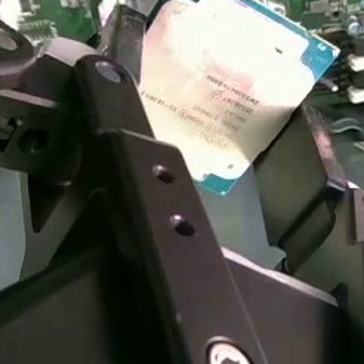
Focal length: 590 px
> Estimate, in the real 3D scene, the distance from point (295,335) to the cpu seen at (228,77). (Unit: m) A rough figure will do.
Best guess: 0.08 meters.
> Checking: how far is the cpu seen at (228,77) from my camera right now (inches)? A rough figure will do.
It's about 6 inches away.
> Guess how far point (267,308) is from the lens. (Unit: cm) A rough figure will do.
Point (267,308) sits about 9 centimeters away.
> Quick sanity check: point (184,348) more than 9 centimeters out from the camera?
No
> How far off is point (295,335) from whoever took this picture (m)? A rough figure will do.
0.09 meters or so.
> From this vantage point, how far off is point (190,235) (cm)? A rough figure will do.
That's 8 centimeters.
